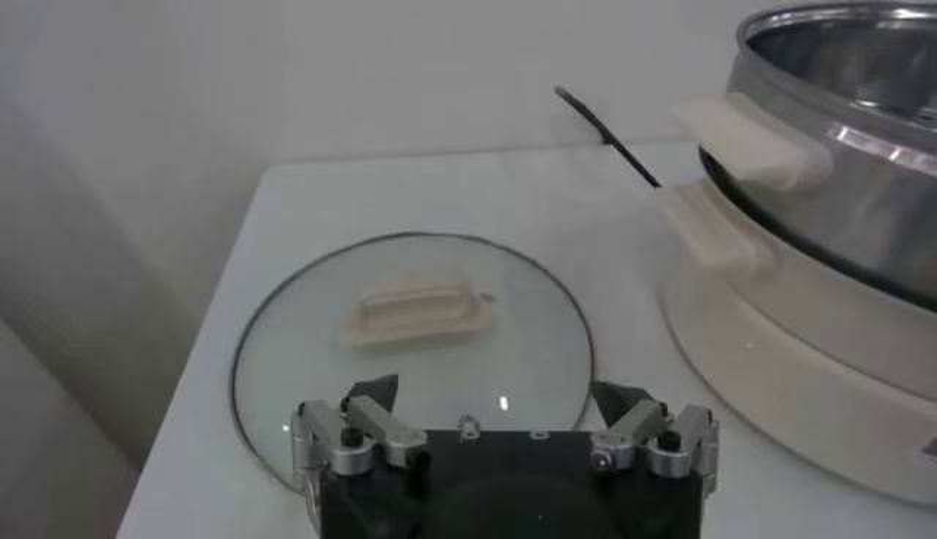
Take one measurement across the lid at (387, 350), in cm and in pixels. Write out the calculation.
True size ~ 27.8 cm
Edge pixels: (230, 382), (580, 311)
Apparent size = sqrt((580 - 230)**2 + (382 - 311)**2) = 357 px
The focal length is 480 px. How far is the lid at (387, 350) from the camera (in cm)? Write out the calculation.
Distance from the camera = focal length * true size / apparent size = 480 * 27.8 / 357 = 37.4 cm
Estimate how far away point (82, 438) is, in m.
0.67
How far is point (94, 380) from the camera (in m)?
0.78
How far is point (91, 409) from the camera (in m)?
0.82
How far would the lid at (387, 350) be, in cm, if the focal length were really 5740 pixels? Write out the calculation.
Distance from the camera = focal length * true size / apparent size = 5740 * 27.8 / 357 = 447.0 cm
